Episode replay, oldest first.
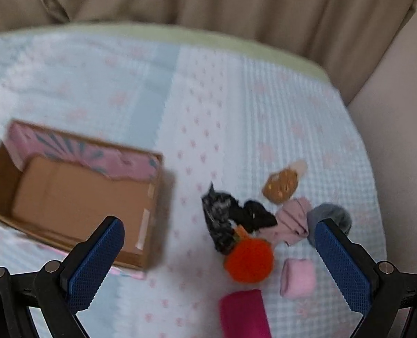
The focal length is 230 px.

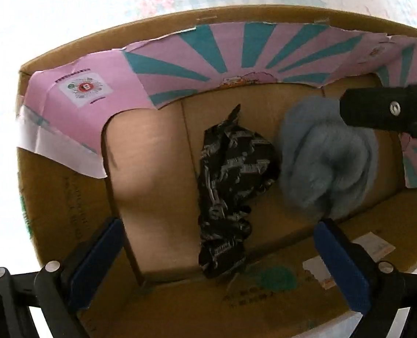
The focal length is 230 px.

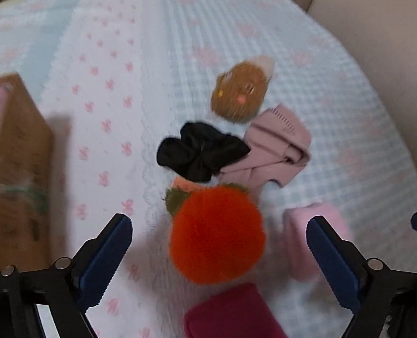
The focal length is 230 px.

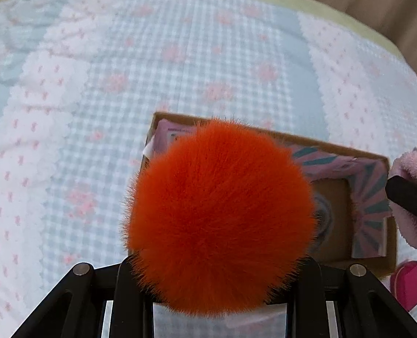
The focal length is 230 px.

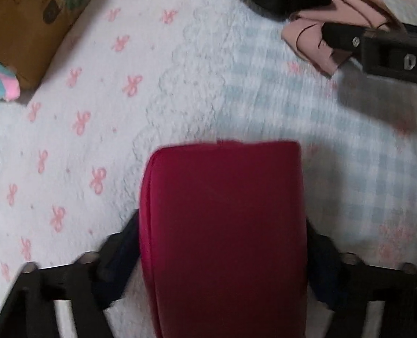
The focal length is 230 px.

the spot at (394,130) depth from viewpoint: 10.4 cm
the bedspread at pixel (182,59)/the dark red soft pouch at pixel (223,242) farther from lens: The bedspread
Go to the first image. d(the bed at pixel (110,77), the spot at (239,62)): 38.2 cm
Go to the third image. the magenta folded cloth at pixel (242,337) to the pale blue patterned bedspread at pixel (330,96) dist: 31.0 cm
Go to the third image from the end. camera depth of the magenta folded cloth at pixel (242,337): 12.6 cm
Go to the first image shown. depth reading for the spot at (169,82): 54.6 cm
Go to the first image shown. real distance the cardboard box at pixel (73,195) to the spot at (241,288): 33.7 cm
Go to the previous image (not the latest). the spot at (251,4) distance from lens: 45.1 cm
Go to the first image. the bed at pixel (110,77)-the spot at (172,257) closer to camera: The spot at (172,257)
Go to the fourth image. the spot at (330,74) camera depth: 40.9 cm
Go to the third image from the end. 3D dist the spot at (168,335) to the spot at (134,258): 7.4 cm
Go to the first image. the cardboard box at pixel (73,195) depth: 36.2 cm
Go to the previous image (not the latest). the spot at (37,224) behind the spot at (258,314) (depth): 6.6 cm
